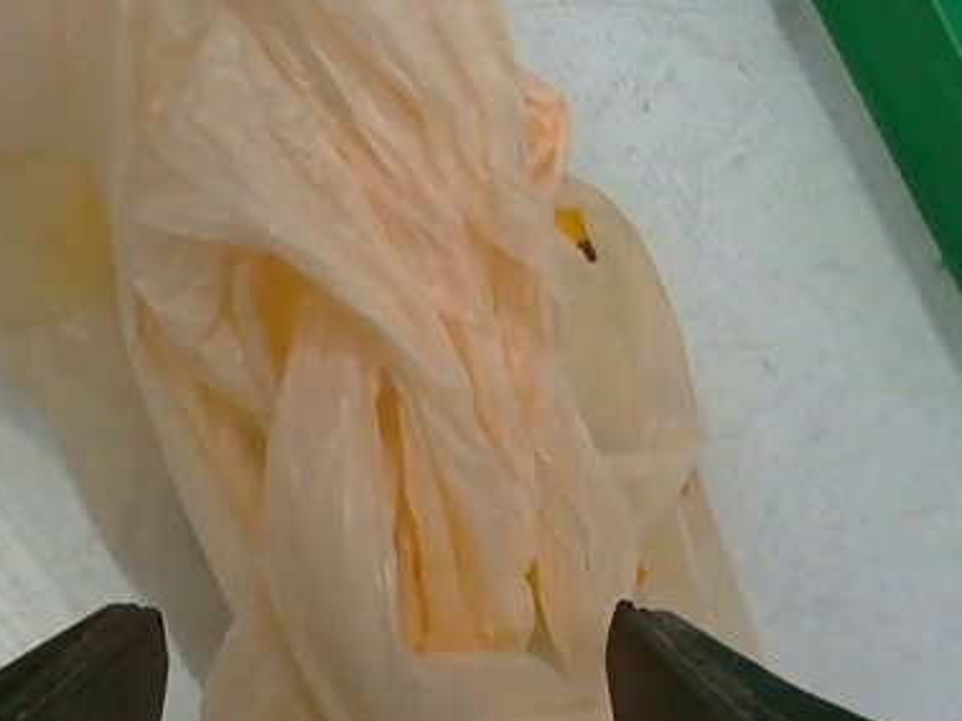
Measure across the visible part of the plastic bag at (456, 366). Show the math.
Real size ≈ 18.6 cm
Opposite edges: (103, 529), (654, 276)
Size in the image = √((654 − 103)² + (529 − 276)²) = 606 px
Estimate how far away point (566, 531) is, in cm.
18.0
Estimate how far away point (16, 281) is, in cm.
23.1
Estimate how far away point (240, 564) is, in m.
0.19
